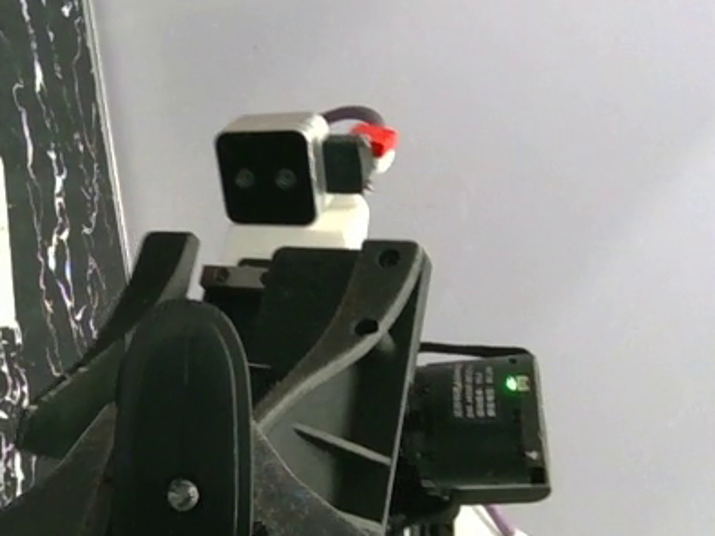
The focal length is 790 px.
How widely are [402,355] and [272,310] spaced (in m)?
0.054

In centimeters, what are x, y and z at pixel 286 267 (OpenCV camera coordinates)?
(-2.7, 0.0, 30.0)

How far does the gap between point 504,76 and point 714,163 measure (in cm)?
19.3

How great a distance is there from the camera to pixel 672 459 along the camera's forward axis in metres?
0.804

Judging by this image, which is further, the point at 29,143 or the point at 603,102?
the point at 603,102

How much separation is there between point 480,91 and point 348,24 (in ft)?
0.470

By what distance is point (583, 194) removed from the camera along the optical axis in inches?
30.77

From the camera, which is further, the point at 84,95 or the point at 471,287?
the point at 471,287

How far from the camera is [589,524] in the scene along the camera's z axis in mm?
824

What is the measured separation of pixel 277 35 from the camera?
2.660 ft

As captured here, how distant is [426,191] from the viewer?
2.645 ft

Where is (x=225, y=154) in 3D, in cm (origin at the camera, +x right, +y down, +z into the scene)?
(-5.4, -4.6, 31.9)

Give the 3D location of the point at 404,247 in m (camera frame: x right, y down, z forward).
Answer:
(0.015, -0.007, 0.280)

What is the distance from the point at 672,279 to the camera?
0.779 m

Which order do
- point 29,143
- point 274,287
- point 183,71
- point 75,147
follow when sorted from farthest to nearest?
point 183,71 > point 75,147 > point 29,143 > point 274,287

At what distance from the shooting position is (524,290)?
80.3cm

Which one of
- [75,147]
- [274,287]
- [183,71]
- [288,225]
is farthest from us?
[183,71]

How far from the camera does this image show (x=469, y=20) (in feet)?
2.560

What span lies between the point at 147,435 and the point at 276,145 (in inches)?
9.37

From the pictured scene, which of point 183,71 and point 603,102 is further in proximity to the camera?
point 183,71

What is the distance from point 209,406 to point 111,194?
2.456 feet

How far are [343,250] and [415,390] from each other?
0.081m

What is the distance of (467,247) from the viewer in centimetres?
80.6
